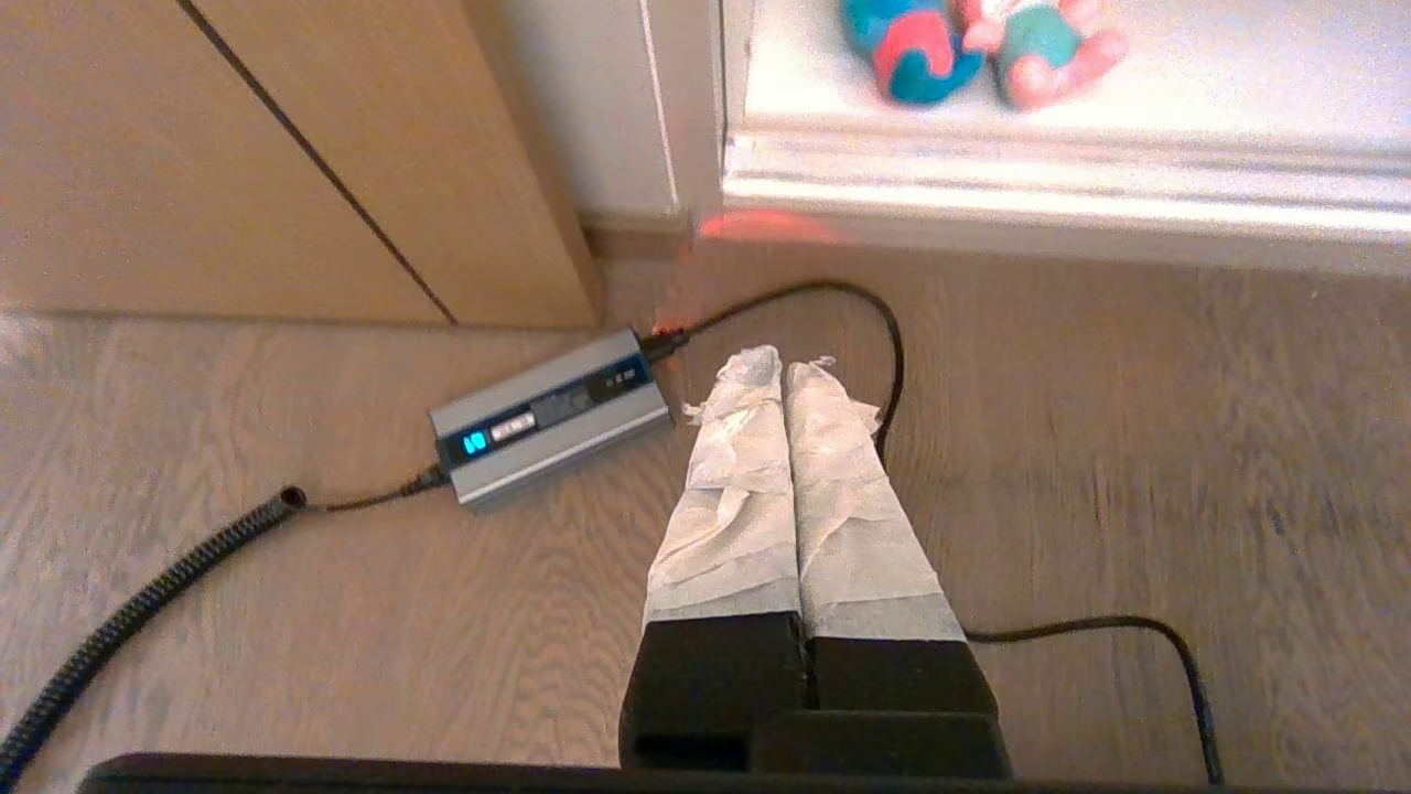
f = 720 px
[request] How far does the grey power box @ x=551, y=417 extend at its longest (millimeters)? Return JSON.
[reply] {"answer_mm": 222}
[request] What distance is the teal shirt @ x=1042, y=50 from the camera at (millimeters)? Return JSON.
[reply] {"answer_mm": 704}
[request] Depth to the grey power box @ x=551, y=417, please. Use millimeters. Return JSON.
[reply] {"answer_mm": 703}
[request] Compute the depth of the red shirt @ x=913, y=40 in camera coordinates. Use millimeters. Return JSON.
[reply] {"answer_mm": 705}
